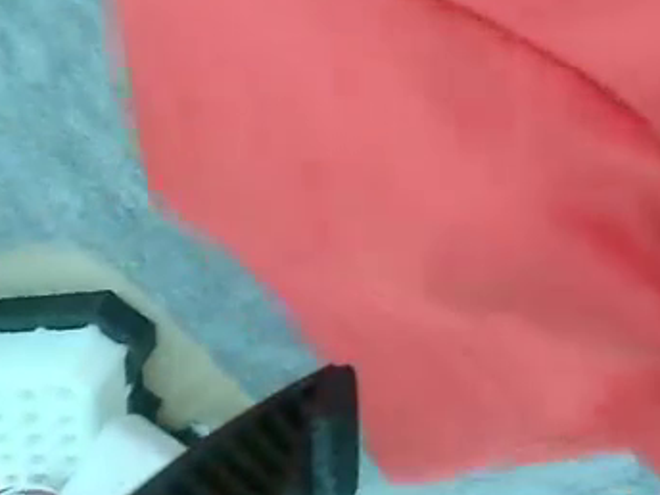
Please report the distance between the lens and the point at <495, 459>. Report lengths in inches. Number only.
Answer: 7.0
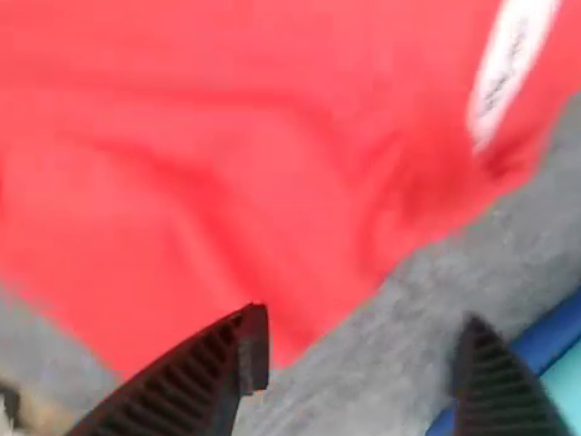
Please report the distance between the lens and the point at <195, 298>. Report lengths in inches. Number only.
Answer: 8.5
